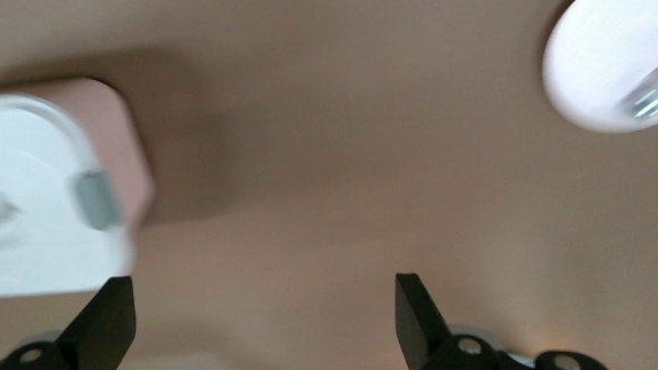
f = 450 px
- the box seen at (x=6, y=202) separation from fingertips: 41.7 cm
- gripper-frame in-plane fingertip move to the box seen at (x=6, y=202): left 28.8 cm / down 5.9 cm
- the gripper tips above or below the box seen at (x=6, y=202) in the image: below
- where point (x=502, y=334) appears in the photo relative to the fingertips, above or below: below
